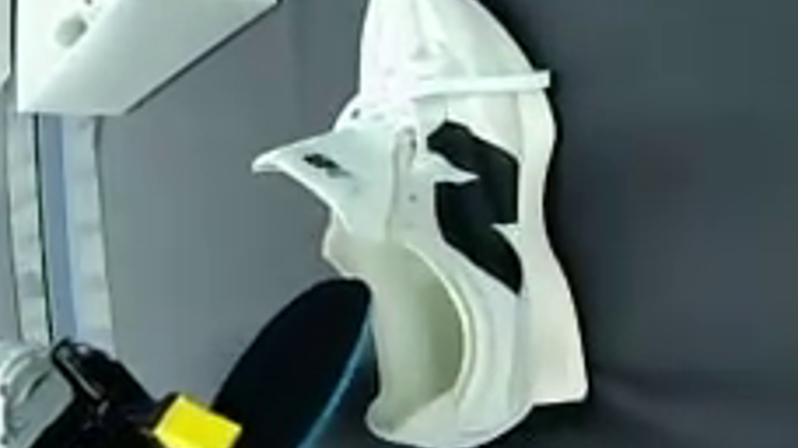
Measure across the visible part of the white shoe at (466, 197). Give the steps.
Actual size ≈ 14.0 cm
Edge pixels: (327, 258), (552, 161)
Apparent size = √((552 − 327)² + (258 − 161)²) = 245 px
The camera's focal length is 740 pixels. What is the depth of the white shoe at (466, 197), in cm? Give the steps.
Depth = focal length × actual size ÷ apparent size = 740 × 14.0 ÷ 245 = 42.3 cm
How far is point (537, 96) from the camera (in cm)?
41.2
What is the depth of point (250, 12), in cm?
64.3
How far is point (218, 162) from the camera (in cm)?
72.3
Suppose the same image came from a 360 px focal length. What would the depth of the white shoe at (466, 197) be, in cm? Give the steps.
Depth = focal length × actual size ÷ apparent size = 360 × 14.0 ÷ 245 = 20.6 cm
